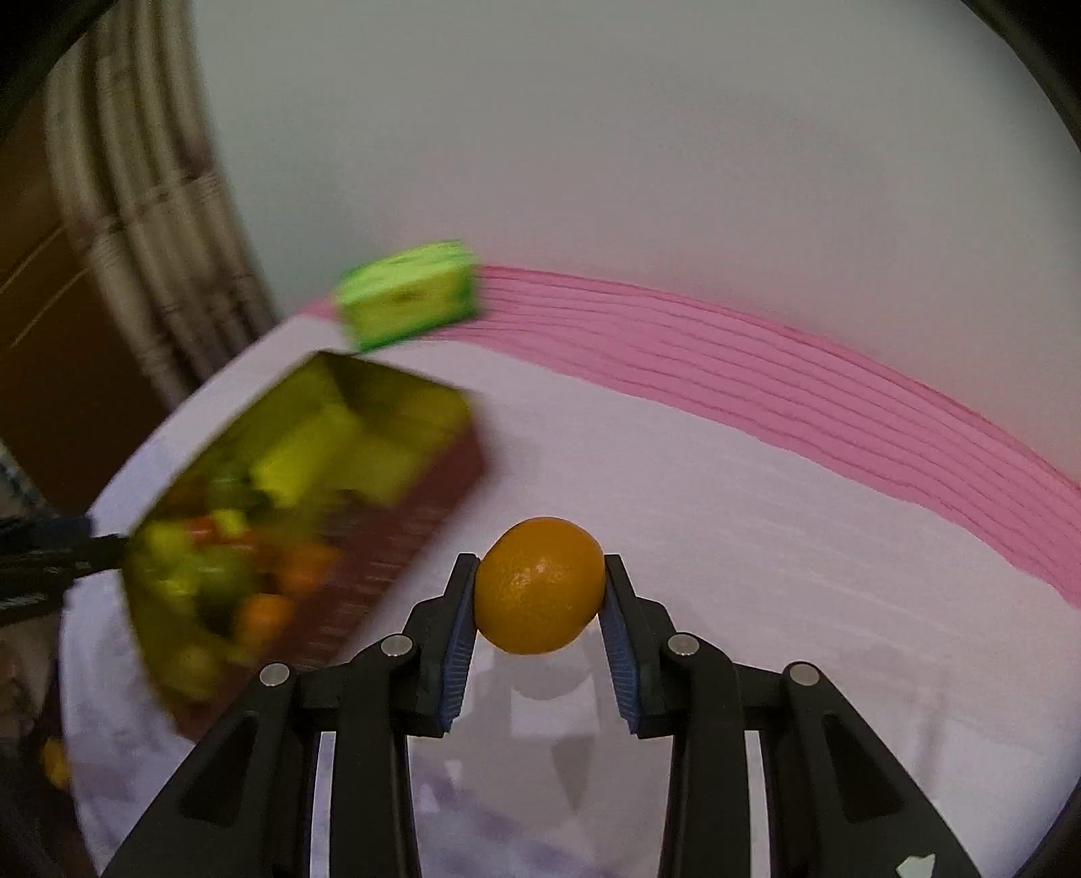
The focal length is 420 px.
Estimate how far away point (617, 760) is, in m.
0.13
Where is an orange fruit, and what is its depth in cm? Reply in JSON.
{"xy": [538, 589], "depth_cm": 9.6}
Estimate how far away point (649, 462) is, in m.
0.24
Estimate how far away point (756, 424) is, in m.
0.25
